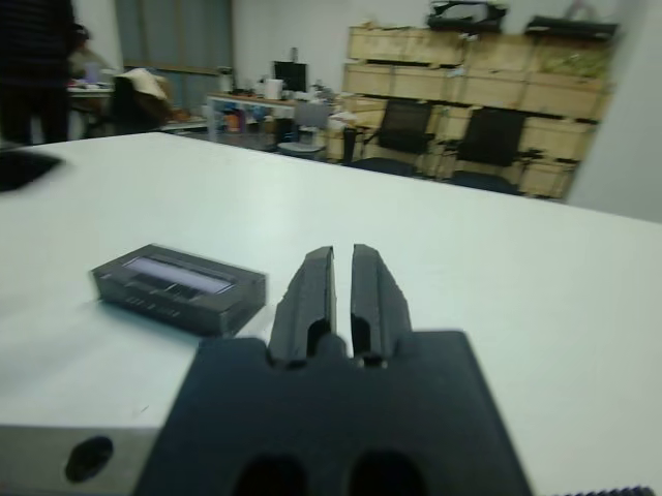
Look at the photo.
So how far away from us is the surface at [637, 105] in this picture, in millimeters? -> 1949 mm
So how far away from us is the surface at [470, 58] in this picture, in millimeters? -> 2431 mm
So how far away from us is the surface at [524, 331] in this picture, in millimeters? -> 247 mm
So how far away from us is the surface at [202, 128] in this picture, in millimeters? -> 4490 mm
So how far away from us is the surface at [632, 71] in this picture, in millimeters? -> 1903 mm
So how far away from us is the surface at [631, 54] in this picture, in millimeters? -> 1881 mm
